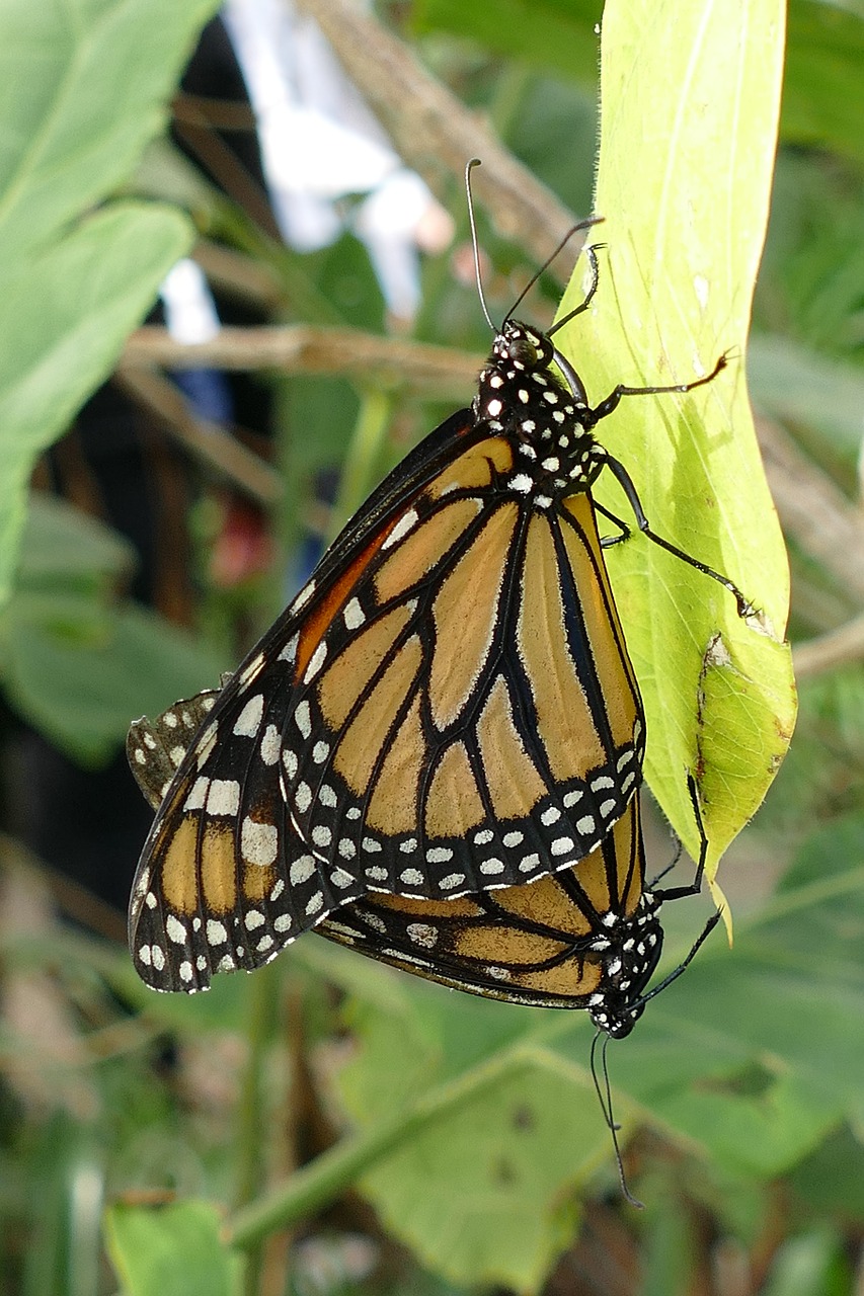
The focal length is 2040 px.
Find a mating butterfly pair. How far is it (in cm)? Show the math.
Pixel: (434, 735)
Opposite edges: (200, 988), (596, 262)
Size in the image = sqrt((596 - 200)**2 + (988 - 262)**2) = 827 px
Physical size ~ 6.3 cm
Depth = focal length * physical size / size in the image = 2040 * 6.3 / 827 = 15.5 cm
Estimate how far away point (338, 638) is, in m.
0.156
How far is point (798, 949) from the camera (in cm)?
19.7
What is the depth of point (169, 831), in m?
0.159
